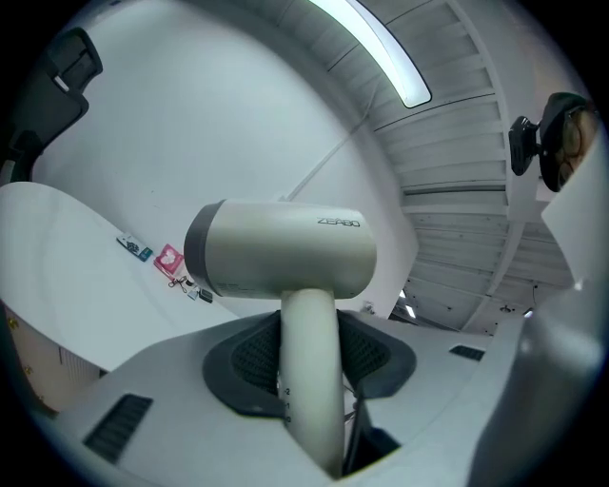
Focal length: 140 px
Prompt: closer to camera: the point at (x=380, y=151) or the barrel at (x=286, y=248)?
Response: barrel at (x=286, y=248)

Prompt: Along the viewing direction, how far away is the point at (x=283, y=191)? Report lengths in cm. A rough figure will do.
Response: 75

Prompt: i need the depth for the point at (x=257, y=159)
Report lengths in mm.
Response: 657

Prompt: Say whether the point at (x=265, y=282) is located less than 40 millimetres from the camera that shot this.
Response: no

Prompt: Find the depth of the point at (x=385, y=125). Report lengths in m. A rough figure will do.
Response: 1.00

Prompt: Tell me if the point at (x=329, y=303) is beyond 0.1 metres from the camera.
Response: no

